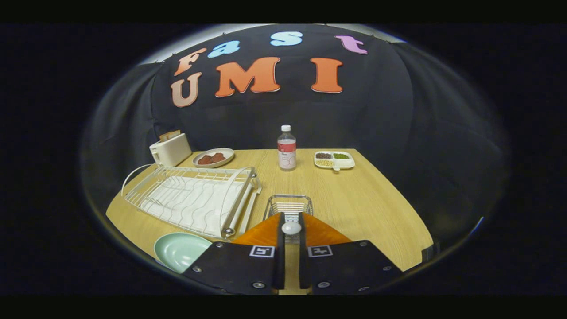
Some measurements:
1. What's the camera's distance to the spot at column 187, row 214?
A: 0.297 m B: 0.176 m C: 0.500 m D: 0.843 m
A
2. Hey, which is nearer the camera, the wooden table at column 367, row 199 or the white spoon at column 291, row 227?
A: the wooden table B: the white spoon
B
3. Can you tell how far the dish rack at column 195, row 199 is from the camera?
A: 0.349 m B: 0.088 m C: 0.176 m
A
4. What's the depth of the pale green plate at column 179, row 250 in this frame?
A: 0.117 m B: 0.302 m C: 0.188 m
C
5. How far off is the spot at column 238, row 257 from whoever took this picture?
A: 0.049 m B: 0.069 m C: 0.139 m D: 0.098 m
B
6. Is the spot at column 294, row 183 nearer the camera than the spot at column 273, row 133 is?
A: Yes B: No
A
